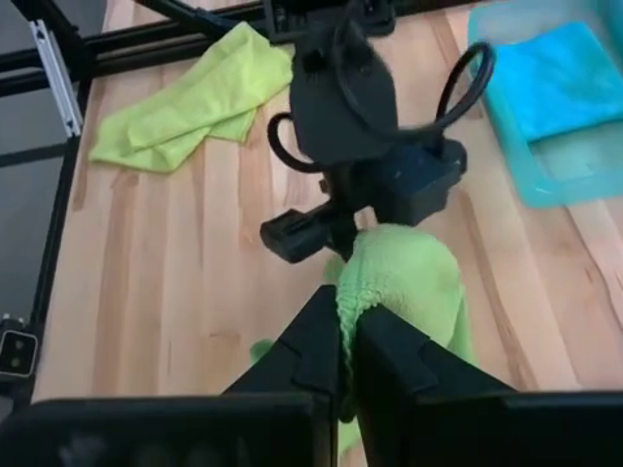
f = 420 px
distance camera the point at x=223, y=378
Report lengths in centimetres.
42.2 centimetres
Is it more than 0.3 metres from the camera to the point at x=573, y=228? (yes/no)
Yes
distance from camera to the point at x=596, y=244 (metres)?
0.423 metres
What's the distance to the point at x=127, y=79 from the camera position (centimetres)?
62.8 centimetres
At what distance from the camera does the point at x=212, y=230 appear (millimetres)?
496 millimetres
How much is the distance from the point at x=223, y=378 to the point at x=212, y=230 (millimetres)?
169 millimetres
